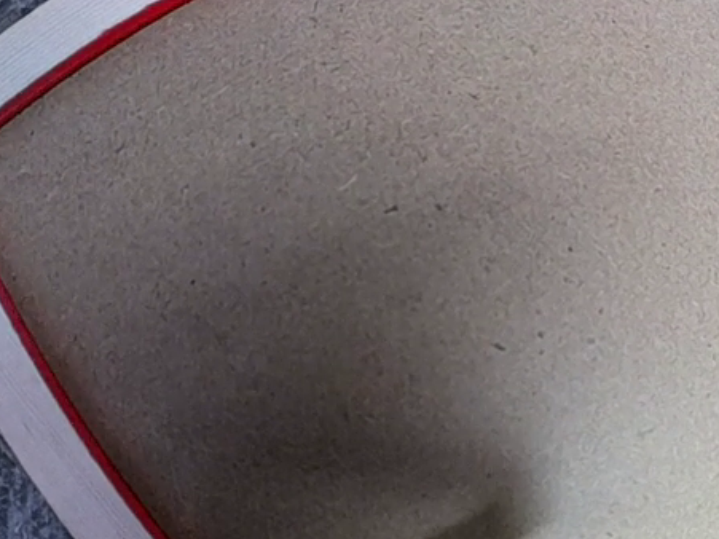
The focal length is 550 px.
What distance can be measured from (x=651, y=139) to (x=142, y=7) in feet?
0.383

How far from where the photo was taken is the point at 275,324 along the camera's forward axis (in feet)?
0.345

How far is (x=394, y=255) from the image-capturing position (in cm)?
10.8

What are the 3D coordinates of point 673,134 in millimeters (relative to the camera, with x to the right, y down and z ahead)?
(76, -34, 116)

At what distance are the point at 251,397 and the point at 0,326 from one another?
0.053 meters

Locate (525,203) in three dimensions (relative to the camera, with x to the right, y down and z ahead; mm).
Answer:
(35, -14, 111)

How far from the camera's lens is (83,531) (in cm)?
9.1

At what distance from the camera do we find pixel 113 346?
10.0 centimetres

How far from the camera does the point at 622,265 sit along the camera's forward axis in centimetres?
11.3

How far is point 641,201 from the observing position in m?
0.114

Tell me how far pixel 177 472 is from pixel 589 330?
0.303ft

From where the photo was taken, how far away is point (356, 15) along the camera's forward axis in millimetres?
108

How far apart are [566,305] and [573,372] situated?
1.5cm

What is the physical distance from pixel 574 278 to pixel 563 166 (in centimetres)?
2.4

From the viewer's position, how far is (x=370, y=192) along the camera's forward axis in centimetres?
10.7

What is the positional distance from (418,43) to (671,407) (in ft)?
0.336

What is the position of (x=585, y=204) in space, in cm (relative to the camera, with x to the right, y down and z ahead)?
(4.9, -1.5, 11.2)

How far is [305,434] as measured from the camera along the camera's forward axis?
10.5cm
